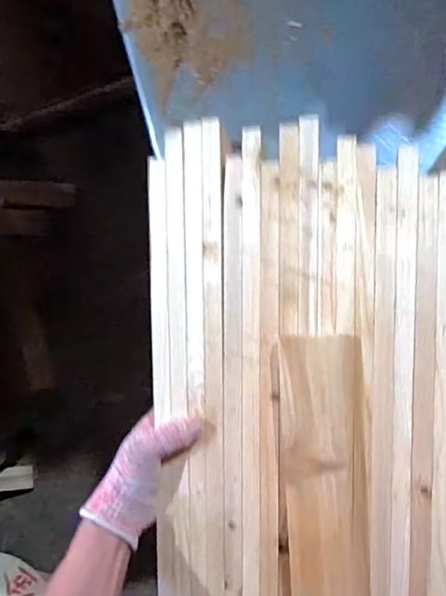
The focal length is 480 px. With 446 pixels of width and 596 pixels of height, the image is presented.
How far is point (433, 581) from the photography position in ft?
1.366

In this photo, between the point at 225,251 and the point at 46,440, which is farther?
the point at 46,440

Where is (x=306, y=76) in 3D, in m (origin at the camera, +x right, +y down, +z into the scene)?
(0.092, -0.232, 0.523)

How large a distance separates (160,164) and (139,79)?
132 mm

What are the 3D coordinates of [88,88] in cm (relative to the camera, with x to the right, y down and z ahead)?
(-34.8, -54.5, 135.0)

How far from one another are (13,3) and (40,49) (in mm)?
99

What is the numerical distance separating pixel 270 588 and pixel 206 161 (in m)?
0.429

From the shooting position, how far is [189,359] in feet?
1.580

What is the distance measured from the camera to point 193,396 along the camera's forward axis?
47.8cm

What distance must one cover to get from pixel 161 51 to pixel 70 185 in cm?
82.8

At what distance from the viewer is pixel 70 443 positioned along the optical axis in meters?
1.339

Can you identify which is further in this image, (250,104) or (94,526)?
(250,104)

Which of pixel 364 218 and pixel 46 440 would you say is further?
pixel 46 440

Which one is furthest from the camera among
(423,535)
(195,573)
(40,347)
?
(40,347)

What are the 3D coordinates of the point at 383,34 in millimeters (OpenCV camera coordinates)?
(171, -274, 513)

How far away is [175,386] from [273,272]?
152 millimetres

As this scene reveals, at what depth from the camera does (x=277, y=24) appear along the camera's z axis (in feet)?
1.754

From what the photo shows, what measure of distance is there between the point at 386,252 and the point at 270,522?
287 mm

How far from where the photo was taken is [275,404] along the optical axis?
46.1 centimetres

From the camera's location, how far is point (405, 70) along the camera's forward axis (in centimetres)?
50.4

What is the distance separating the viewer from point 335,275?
1.490ft

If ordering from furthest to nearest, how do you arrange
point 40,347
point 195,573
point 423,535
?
1. point 40,347
2. point 195,573
3. point 423,535

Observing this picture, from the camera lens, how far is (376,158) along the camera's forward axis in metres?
0.448
